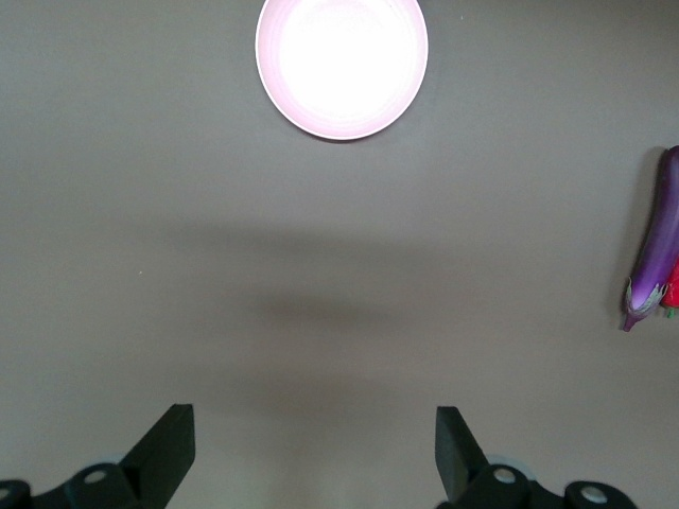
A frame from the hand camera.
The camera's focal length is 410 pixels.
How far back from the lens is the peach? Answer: Not found.
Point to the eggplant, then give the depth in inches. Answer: <657, 252>, 21.0 inches
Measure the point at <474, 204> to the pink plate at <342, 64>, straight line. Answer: Approximately 9.4 inches.
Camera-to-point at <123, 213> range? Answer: Approximately 20.7 inches.
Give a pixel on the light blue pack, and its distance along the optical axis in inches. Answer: Light blue pack not found.
